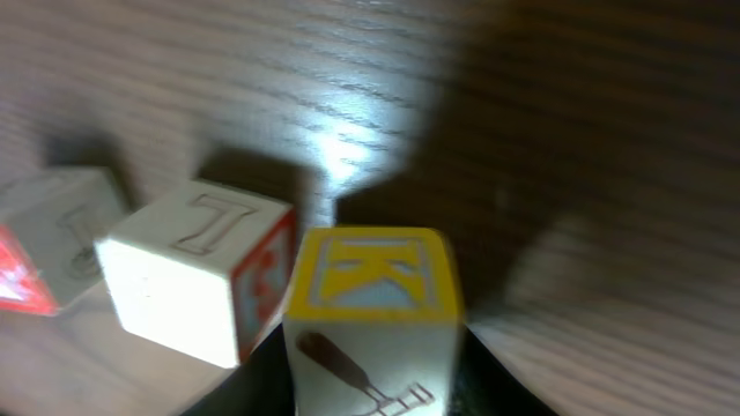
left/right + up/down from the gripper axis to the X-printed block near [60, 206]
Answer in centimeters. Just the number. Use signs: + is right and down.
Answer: [-8.1, -3.0]
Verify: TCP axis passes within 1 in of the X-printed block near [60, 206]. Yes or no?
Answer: no
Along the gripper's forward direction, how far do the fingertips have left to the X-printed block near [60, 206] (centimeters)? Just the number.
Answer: 1.8
